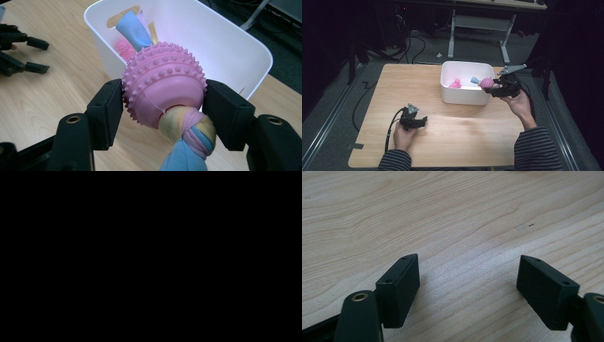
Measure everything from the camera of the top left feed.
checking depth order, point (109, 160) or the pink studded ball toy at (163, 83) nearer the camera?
The pink studded ball toy at (163, 83)
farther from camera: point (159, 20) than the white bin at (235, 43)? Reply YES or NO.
YES
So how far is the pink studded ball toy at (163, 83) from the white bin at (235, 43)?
~23.8 cm
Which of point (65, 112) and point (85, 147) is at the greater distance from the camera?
Point (65, 112)
